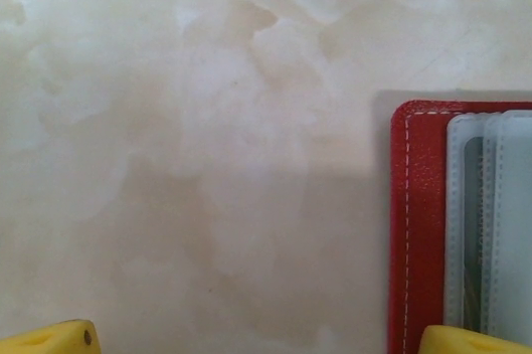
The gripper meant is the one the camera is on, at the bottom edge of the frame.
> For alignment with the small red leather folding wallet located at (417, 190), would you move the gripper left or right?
right
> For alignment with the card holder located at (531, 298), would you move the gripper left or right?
right
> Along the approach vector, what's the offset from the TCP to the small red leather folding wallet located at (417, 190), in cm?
~1.8cm
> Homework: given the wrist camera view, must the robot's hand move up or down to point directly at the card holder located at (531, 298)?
up
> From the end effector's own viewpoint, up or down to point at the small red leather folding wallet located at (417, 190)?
up
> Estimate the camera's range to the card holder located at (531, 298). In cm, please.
~9.2cm
